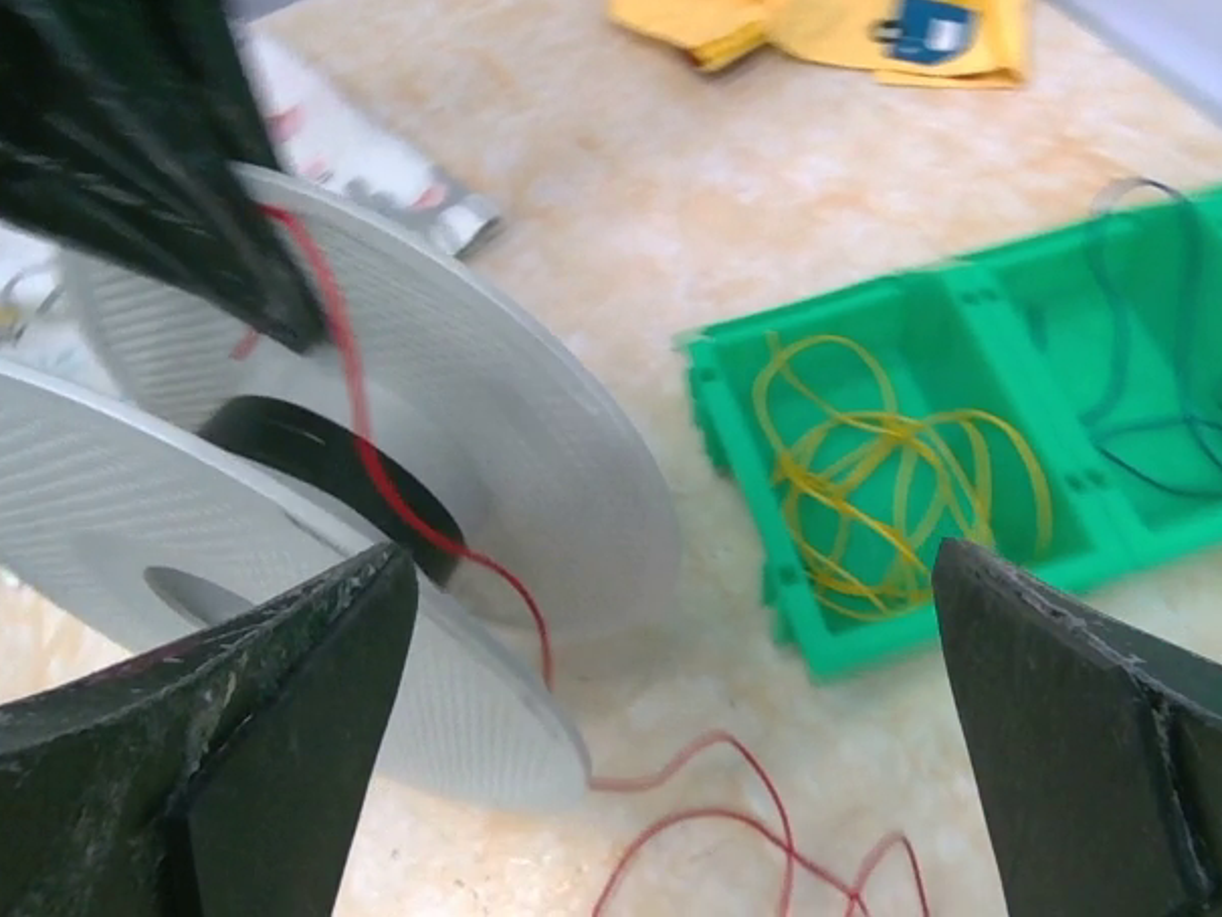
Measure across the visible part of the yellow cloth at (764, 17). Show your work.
True span ≈ 26.1 cm
Opposite edges: (613, 17), (1027, 17)
Span in pixels = 1027 - 613 = 414 px
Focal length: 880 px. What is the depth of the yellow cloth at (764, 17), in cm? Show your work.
Depth = focal length × true span / span in pixels = 880 × 26.1 / 414 = 55.5 cm
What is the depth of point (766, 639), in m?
0.376
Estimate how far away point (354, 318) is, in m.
0.210
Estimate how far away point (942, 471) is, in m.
0.395
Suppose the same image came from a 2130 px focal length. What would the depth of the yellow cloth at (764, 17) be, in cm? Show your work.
Depth = focal length × true span / span in pixels = 2130 × 26.1 / 414 = 134.3 cm
